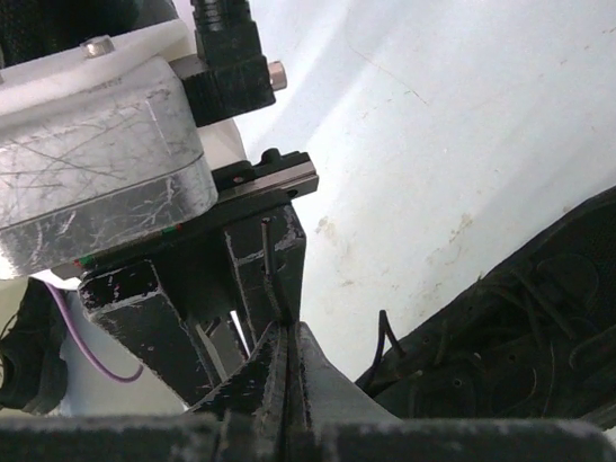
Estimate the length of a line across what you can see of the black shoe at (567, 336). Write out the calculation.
True span ~ 10.9 cm
Edge pixels: (519, 249), (615, 423)
Span in the image = sqrt((615 - 519)**2 + (423 - 249)**2) = 199 px
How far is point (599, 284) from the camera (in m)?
0.236
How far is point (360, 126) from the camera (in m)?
0.465
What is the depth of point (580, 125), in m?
0.319
